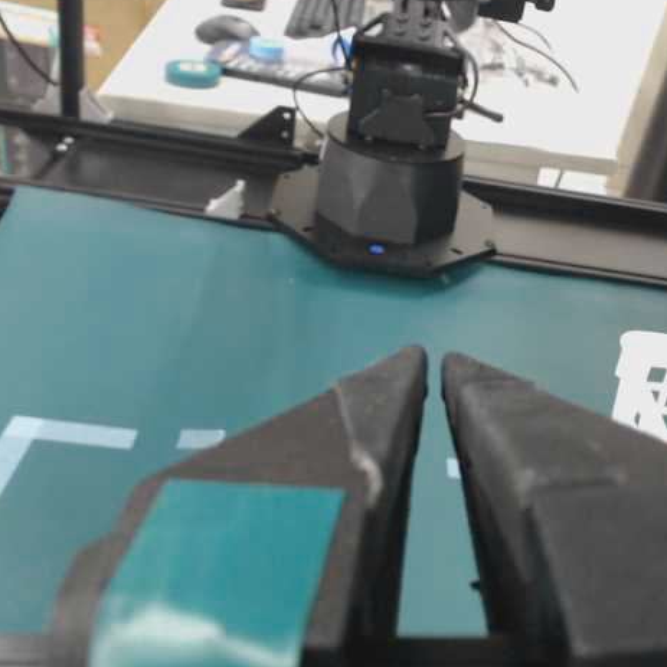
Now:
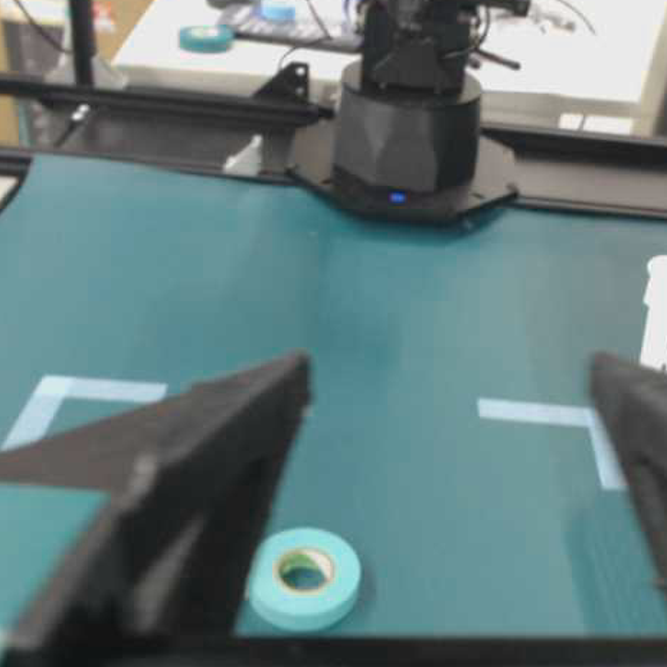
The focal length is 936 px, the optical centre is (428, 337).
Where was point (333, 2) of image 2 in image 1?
[321, 43]
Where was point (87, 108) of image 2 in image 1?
[71, 140]
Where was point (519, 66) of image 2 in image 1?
[501, 119]
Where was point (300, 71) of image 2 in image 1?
[286, 115]
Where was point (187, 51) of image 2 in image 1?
[175, 85]
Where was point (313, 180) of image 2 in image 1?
[294, 227]
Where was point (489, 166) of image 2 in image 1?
[468, 221]
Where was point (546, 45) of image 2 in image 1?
[529, 98]
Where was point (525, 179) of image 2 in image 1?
[502, 236]
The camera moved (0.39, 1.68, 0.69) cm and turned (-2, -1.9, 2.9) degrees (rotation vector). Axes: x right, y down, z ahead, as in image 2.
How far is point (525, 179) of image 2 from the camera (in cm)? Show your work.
Match in image 1: (502, 236)
Lens distortion: small
With the camera's turn undone = (502, 236) rotated by (2, 1.9, -2.9) degrees = (528, 198)
Disparity in y = 198 - 179 = 19 px
Pixels from centre = 198 - 337 = -139 px
Depth = (focal length × move down - pixels from centre × move ahead) / disparity = (936 × 1.68 - (-139) × 0.69) / 19 = (1572.48 - (-95.91)) / 19 = 1668.39 / 19 = 87.8 cm
